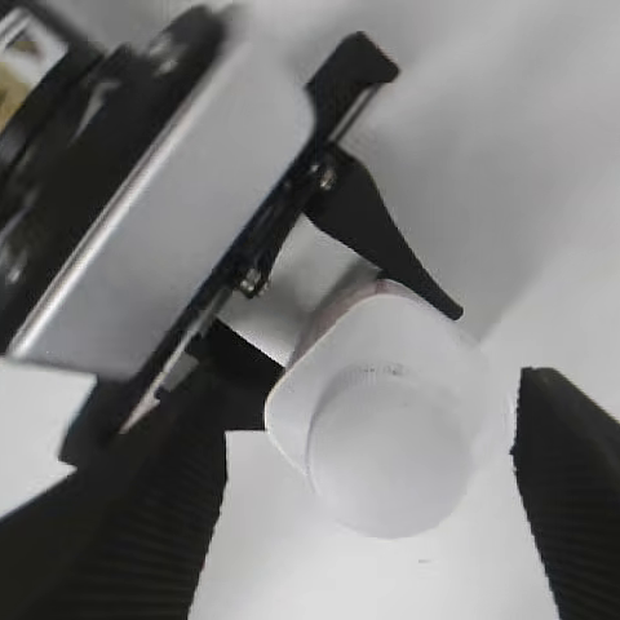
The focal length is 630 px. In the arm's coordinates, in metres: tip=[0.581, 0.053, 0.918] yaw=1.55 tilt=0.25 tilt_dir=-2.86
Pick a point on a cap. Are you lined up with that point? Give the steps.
Cap: at (384, 459)
Spot straight below the gripper: (378, 386)
Error right in the image ~ 0.001 m
Error up in the image ~ -0.015 m
Image right, in the arm's axes = (cos(yaw), sin(yaw)) = (cos(1.55), sin(1.55)) = (0.021, 1.000)
Image up, in the arm's axes = (-sin(yaw), cos(yaw)) = (-1.000, 0.021)
Move = error right * image right + error up * image up = 0.001 * (0.021, 1.000) + (-0.015) * (-1.000, 0.021) = (0.015, 0.001) m
Goal = tip + move = (0.581, 0.053) + (0.015, 0.001) = (0.596, 0.054) m
Distance to move = sqrt(0.015**2 + 0.001**2) = 0.015 m
Lined up (within 0.02 m)? 0.015 < 0.02, so yes
